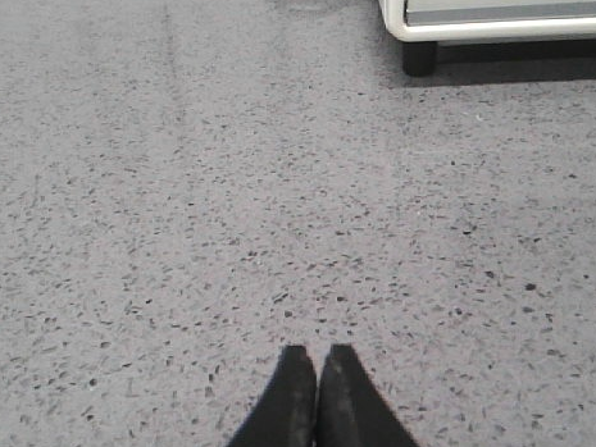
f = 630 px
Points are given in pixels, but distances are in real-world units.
Query: Distance of the point at <46, 200> relative to the point at <148, 226>? Reply in plain English.
Result: Going straight from the point at <148, 226> to the point at <46, 200> covers 2.0 in.
Query: checking depth order, the point at <148, 226> or the point at <44, 315> nearer the camera? Reply in plain English.
Result: Out of the point at <148, 226> and the point at <44, 315>, closest to the camera is the point at <44, 315>.
Query: I want to know how far the point at <206, 183> is from the point at <237, 233>. Reply in plain English.
Result: A string stretched from the point at <206, 183> to the point at <237, 233> would measure 1.5 in.
Query: Estimate how far from the lens the point at <206, 183> is. Reply in plain English.
Result: The point at <206, 183> appears at a camera distance of 10.2 in.
Query: ok so the point at <203, 423> and the point at <237, 233>, which one is further away from the camera in this shot
Reply in plain English.
Result: Between the point at <203, 423> and the point at <237, 233>, the one lying at greater depth is the point at <237, 233>.
